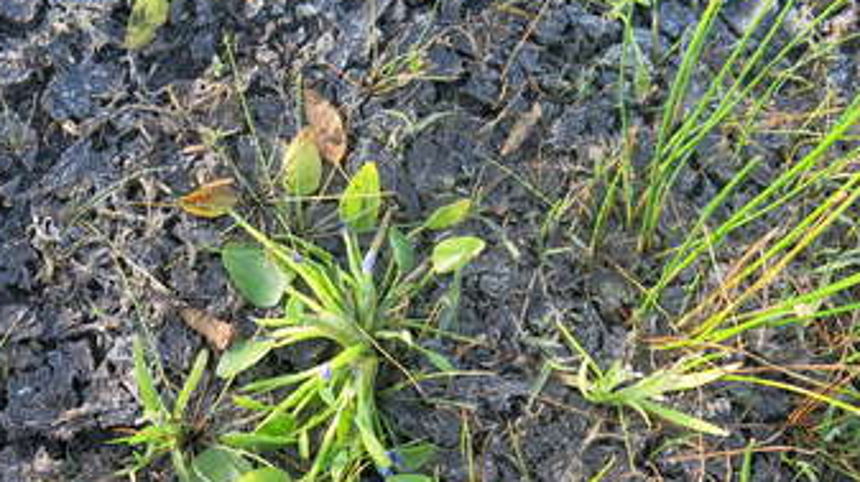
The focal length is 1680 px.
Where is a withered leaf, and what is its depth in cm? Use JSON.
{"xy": [325, 128], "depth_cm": 70.4}
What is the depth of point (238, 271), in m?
0.661
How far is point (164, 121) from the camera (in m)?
0.707
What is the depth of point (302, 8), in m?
0.736
